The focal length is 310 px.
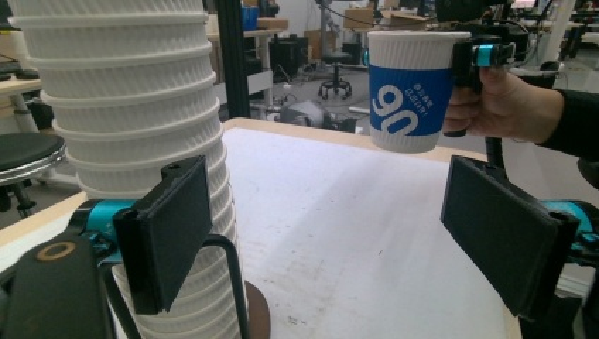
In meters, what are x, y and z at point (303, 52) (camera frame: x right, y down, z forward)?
(0.043, -1.512, 3.980)

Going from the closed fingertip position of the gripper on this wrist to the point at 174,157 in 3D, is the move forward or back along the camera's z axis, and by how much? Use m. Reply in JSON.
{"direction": "forward", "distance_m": 0.028}

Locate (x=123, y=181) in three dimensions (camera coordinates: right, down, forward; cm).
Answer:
(-8.0, 0.6, 13.9)

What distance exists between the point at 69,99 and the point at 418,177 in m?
0.46

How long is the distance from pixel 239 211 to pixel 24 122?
169.7 cm

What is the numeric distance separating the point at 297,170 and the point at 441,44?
1.071 feet

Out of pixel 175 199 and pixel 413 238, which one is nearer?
pixel 175 199

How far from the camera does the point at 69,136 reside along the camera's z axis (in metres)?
0.13

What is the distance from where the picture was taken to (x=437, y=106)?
0.24 metres

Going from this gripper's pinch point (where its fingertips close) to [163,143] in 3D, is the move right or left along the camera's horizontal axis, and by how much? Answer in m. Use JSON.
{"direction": "left", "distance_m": 0.071}

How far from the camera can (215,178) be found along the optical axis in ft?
0.55

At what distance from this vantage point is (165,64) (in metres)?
0.13

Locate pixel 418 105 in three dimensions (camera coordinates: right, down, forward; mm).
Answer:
(91, -49, 233)

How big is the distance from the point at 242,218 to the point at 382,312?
20.3 cm

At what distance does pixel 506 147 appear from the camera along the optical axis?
2.10 metres

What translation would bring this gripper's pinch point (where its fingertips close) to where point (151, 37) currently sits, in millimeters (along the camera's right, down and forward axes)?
(-68, -59, 6)

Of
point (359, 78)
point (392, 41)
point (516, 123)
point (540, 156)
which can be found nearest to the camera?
point (392, 41)

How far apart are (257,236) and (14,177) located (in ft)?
2.84

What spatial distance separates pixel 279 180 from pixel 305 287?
21.3 cm

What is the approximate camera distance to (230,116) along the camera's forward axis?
149.4 centimetres

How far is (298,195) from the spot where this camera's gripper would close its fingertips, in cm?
32.6

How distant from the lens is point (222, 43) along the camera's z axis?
1.36 meters

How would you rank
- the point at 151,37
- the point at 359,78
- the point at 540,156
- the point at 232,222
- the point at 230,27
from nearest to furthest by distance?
1. the point at 151,37
2. the point at 232,222
3. the point at 230,27
4. the point at 540,156
5. the point at 359,78

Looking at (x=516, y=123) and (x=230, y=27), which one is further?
(x=230, y=27)

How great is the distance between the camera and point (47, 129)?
2.18 m

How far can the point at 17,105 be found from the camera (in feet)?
4.85

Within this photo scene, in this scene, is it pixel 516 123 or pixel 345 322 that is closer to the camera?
pixel 345 322
